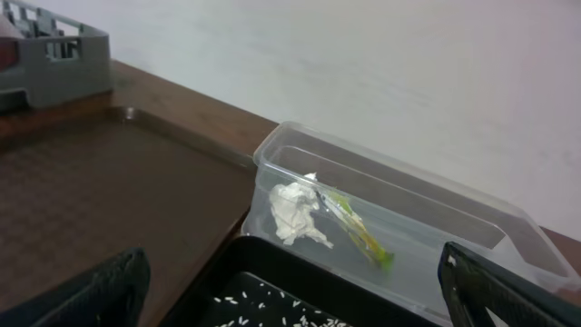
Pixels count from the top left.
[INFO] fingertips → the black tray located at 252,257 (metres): 0.203
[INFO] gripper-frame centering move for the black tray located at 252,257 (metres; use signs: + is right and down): -0.035, 0.132
